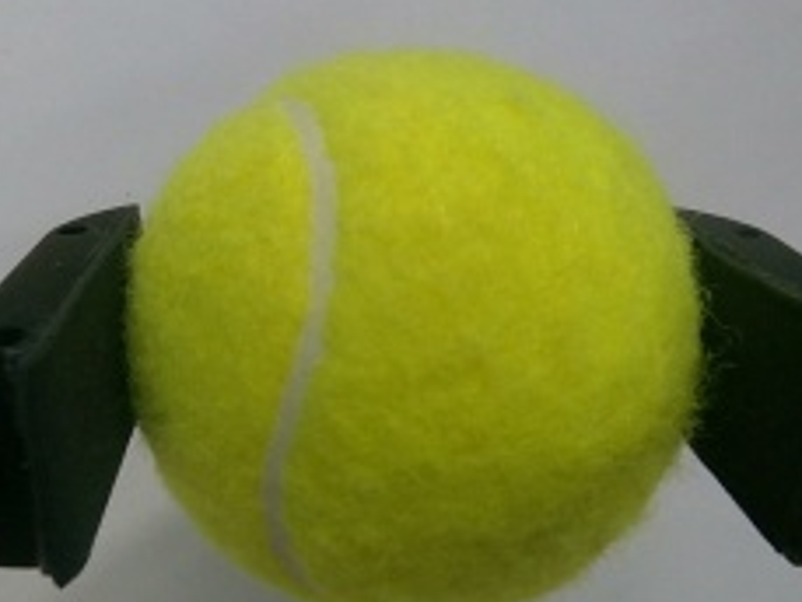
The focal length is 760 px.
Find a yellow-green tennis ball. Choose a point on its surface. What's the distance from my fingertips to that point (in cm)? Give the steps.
Where the fingertips would meet: at (383, 292), depth: about 10.8 cm
Yellow-green tennis ball: at (415, 316), depth: about 7.6 cm
Ahead = object depth - fingertip depth = 7.6 - 10.8 = -3.2 cm
Right of the fingertips: about 0.2 cm
Down from the fingertips: about 0.4 cm
Total distance = sqrt(ahead^2 + right^2 + down^2) = sqrt((-3.2)^2 + 0.2^2 + 0.4^2) = 3.2 cm
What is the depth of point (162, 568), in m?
0.16
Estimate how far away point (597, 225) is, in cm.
8.0
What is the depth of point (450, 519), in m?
0.08
